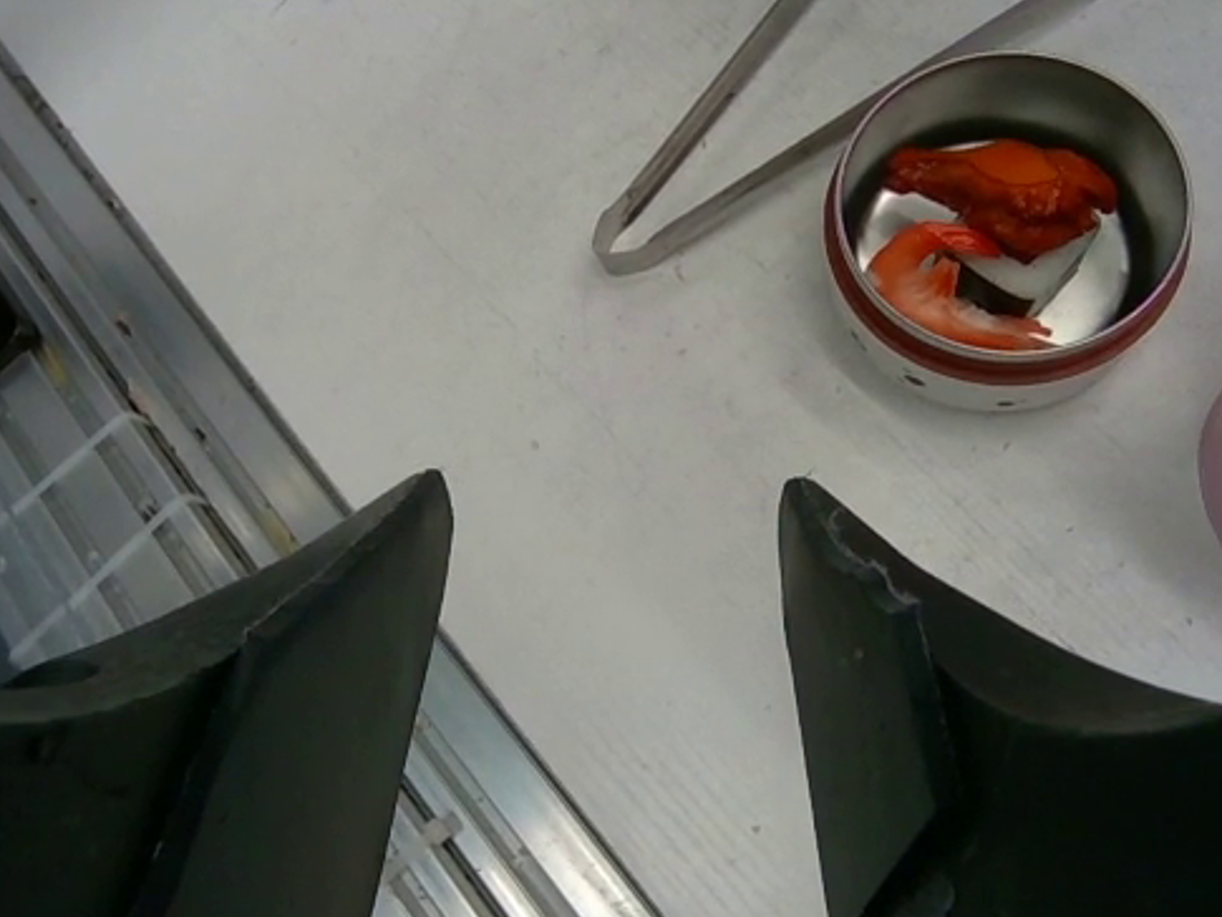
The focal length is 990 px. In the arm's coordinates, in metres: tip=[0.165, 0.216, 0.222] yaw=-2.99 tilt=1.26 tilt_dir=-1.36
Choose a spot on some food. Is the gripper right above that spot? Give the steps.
Food: at (1031, 197)
Where the gripper would land: (745, 650)
Error right in the image: about 0.099 m
Error up in the image: about 0.127 m
Image right, in the arm's axes = (cos(yaw), sin(yaw)) = (cos(-2.99), sin(-2.99)) = (-0.989, -0.151)
Image up, in the arm's axes = (-sin(yaw), cos(yaw)) = (0.151, -0.989)
Move = error right * image right + error up * image up = 0.099 * (-0.989, -0.151) + 0.127 * (0.151, -0.989) = (-0.079, -0.141) m
New position = tip + move = (0.165, 0.216) + (-0.079, -0.141) = (0.086, 0.075) m
Length of the move = sqrt((-0.079)^2 + (-0.141)^2) = 0.162 m
Lined up (within 0.02 m)? 0.162 >= 0.02, so no
